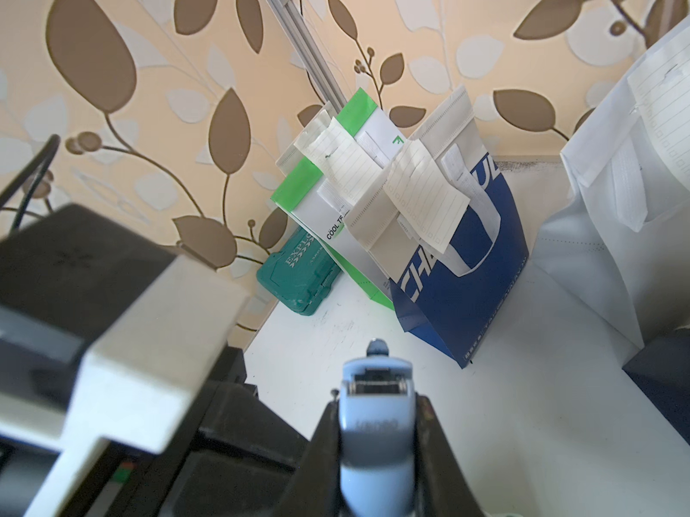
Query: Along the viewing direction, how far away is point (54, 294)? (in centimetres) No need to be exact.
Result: Roughly 6 cm.
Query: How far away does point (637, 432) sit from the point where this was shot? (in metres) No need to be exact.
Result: Somewhere near 0.27 m.
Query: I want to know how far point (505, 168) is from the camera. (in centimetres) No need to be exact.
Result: 54 cm.
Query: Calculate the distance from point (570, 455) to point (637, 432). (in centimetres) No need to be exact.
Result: Best guess: 7 cm.
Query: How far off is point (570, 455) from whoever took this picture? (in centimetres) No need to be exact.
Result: 29 cm from the camera.
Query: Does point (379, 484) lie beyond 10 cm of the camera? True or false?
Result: false
